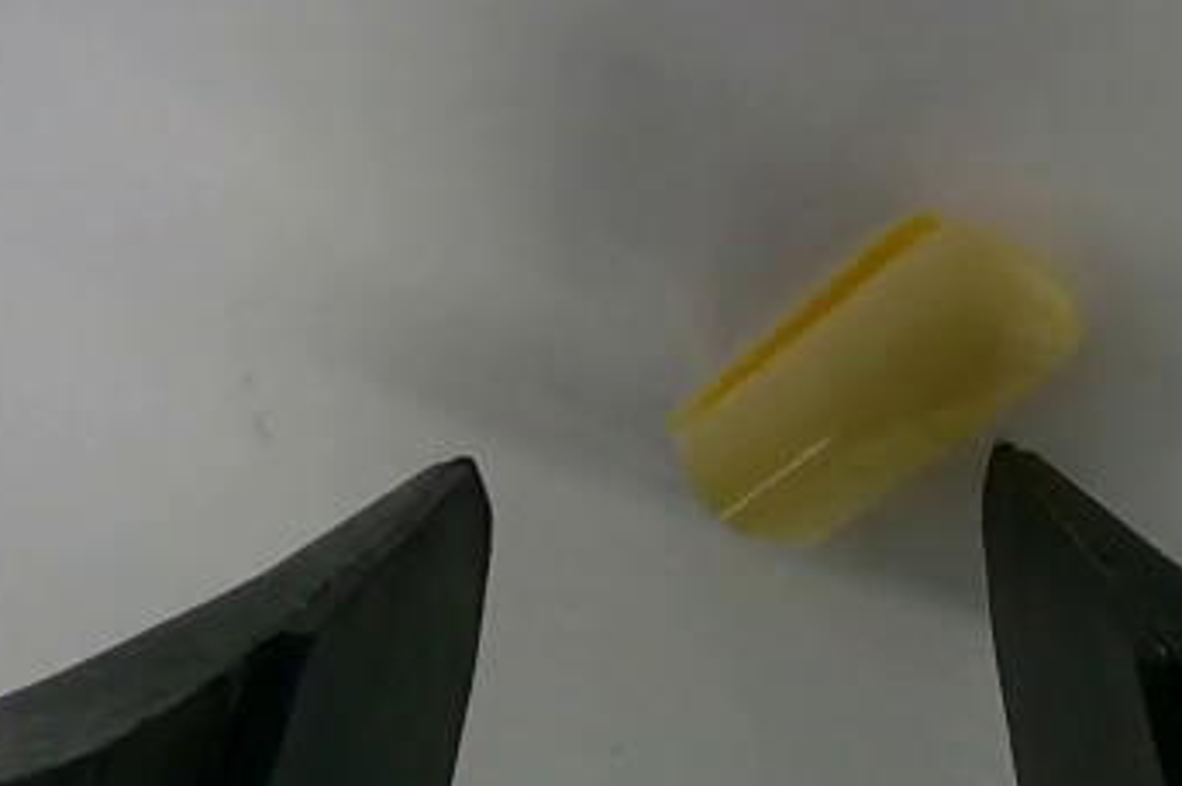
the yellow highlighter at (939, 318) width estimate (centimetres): 2.2
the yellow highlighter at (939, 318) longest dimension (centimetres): 4.6
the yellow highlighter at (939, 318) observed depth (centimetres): 14.5
